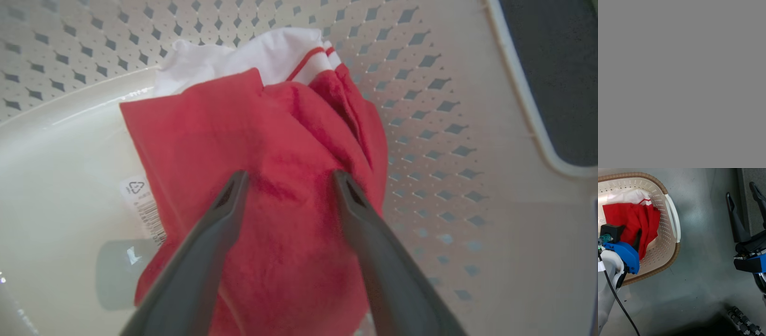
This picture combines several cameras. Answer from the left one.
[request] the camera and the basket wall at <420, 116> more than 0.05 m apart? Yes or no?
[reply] yes
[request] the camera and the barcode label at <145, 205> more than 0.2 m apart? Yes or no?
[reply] no
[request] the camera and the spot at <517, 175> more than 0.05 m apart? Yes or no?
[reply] yes
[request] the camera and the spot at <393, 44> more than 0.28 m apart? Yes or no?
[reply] no
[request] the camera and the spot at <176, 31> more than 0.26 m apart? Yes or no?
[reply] no
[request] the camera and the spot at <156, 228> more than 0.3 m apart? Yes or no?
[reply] no
